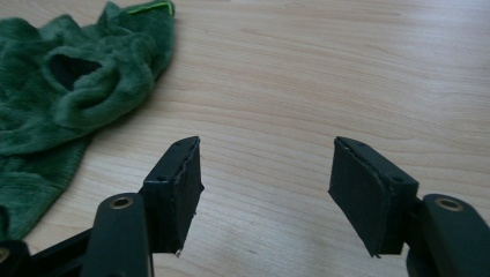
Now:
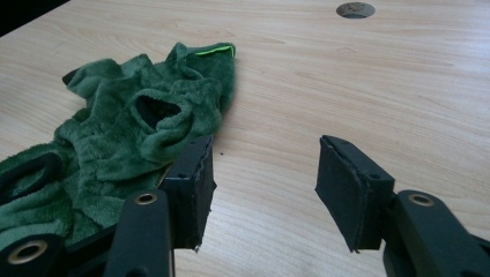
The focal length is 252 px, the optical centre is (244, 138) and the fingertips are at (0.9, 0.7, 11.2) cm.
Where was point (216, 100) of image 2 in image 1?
[145, 55]
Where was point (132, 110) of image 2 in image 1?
[44, 71]
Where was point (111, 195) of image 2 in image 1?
[18, 171]
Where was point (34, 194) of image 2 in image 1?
out of view
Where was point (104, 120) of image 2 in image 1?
[9, 86]
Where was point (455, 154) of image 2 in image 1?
[402, 97]
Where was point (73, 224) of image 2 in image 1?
out of view
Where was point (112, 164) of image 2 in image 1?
[19, 135]
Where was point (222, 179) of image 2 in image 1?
[157, 144]
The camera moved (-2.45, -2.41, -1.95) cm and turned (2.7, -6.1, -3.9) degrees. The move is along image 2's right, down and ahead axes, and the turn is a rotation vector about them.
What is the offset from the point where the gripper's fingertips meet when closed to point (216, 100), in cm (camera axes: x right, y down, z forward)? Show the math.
In image 1: (145, 55)
Lens distortion: small
Corrected for the turn = (145, 55) rotated by (-2.7, 6.1, 3.9) degrees = (181, 65)
Parallax in x = 181 − 216 = -35 px
Pixels from centre = 181 − 244 = -63 px
Depth = (focal length × move right − pixels from centre × move ahead) ÷ parallax = (252 × (-2.45) − (-63) × (-1.95)) ÷ (-35) = (-617.4 − 122.85) ÷ (-35) = -740.25 ÷ (-35) = 21.1 cm
Right of the camera = (x − centre x) × depth ÷ focal length = (216 − 244) × 21.1 ÷ 252 = -2.3 cm
Down from the camera = (y − centre y) × depth ÷ focal length = (100 − 138) × 21.1 ÷ 252 = -3.2 cm
Offset = (right, down, depth) − fingertips = (-2.3, -3.2, 21.1) − (0.9, 0.7, 11.2) = (-3.2, -3.9, 9.9) cm
Would the fingertips close on that exact spot? no
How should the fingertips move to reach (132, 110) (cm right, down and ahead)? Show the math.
In image 1: (44, 71)
Lens distortion: small
Corrected for the turn = (44, 71) rotated by (-2.7, 6.1, 3.9) degrees = (91, 76)
Parallax in x = 91 − 132 = -41 px
Pixels from centre = 91 − 244 = -153 px
Depth = (focal length × move right − pixels from centre × move ahead) ÷ parallax = (252 × (-2.45) − (-153) × (-1.95)) ÷ (-41) = (-617.4 − 298.35) ÷ (-41) = -915.75 ÷ (-41) = 22.3 cm
Right of the camera = (x − centre x) × depth ÷ focal length = (132 − 244) × 22.3 ÷ 252 = -9.9 cm
Down from the camera = (y − centre y) × depth ÷ focal length = (110 − 138) × 22.3 ÷ 252 = -2.5 cm
Offset = (right, down, depth) − fingertips = (-9.9, -2.5, 22.3) − (0.9, 0.7, 11.2) = (-10.8, -3.2, 11.1) cm
Would the fingertips close on that exact spot? no
